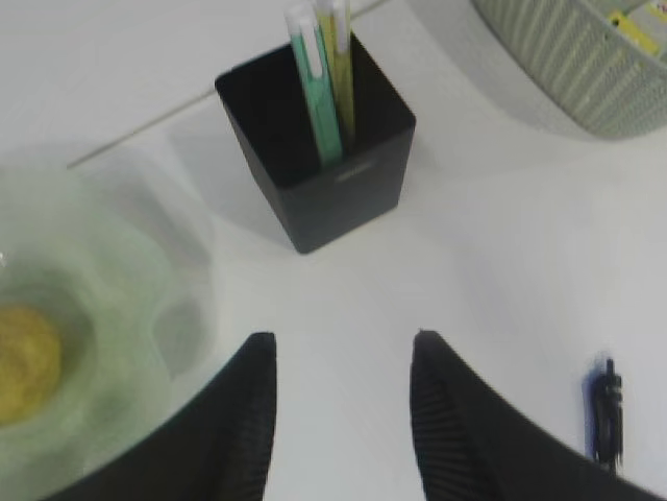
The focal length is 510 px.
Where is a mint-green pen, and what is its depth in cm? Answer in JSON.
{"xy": [302, 20], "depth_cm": 24.3}
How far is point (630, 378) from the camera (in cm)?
29.3
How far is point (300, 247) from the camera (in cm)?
31.1
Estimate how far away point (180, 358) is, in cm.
30.8
